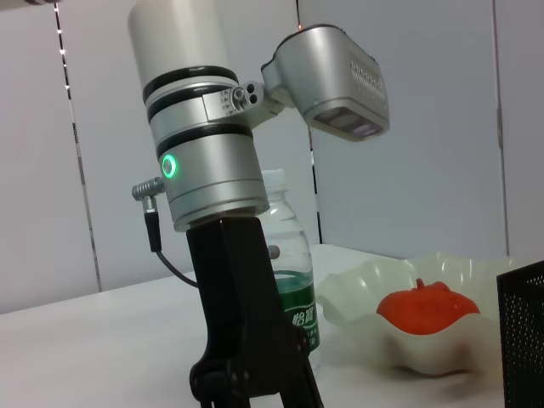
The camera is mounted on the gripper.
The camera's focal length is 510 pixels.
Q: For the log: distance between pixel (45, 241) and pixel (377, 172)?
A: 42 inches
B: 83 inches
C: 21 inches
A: C
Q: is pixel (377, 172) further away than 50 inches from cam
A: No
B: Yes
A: A
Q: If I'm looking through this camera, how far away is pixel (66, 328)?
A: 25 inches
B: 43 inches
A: A
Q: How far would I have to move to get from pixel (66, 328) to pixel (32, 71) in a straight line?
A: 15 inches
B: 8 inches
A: A
